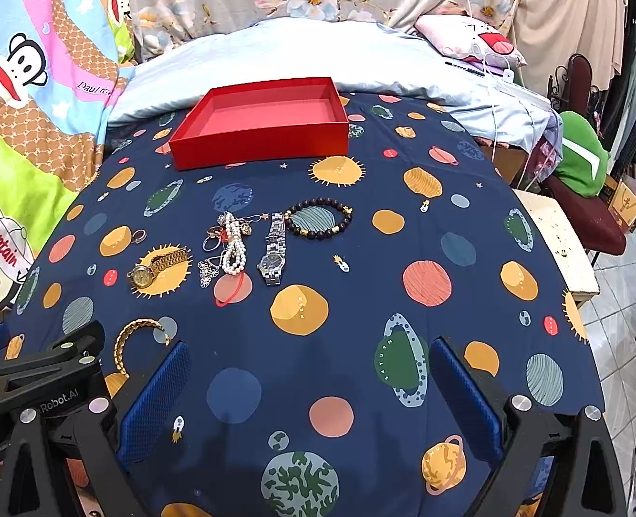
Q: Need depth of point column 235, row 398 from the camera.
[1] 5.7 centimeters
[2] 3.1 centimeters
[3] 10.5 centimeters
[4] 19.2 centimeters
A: 4
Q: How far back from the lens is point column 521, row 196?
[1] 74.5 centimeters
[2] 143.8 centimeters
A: 1
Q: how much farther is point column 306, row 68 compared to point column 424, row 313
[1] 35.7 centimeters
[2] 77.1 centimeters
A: 1
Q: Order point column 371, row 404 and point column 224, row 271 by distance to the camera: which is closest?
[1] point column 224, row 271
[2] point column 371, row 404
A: 2
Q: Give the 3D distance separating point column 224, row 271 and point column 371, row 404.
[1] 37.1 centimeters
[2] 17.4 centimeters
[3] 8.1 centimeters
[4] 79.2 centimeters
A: 2
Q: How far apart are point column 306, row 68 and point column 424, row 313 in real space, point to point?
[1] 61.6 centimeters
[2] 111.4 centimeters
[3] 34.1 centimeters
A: 1
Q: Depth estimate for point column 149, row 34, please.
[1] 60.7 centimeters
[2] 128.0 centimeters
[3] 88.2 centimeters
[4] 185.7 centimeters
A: 3
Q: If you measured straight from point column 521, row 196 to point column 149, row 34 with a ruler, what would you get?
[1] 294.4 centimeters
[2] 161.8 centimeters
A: 2
